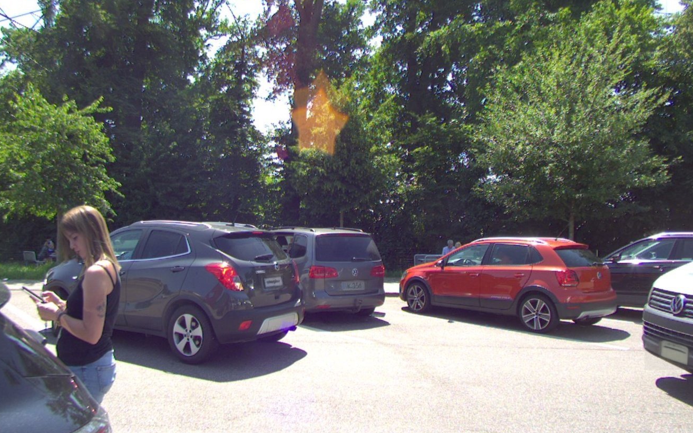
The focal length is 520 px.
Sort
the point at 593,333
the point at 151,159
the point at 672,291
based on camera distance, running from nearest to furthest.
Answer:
the point at 672,291 < the point at 593,333 < the point at 151,159

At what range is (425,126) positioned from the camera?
25874 mm

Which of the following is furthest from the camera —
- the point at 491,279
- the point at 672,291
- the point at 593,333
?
the point at 491,279

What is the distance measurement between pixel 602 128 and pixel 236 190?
1703 centimetres

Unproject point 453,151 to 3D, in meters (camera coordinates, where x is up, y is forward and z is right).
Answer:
(3.58, 31.25, 6.05)

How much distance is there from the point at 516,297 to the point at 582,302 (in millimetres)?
961

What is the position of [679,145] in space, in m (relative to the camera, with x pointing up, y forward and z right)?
(2.55, 21.36, 12.32)

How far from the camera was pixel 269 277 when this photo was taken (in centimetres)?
620

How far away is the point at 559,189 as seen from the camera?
18.3 metres

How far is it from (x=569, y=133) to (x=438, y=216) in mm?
9158

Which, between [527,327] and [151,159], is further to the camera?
[151,159]

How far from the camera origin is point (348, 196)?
729 inches

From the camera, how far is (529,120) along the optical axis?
61.1ft

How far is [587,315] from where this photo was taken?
8518mm

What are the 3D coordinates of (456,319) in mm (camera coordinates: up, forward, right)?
(-1778, 9606, 1927)

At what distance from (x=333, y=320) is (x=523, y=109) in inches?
487

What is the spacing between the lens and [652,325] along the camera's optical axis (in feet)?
19.4

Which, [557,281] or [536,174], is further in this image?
[536,174]

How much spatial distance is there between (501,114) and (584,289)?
15.7 m

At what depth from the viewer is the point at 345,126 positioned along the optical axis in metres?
19.1

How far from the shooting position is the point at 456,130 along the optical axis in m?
26.1

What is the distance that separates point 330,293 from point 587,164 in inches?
448

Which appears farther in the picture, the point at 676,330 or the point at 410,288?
the point at 410,288
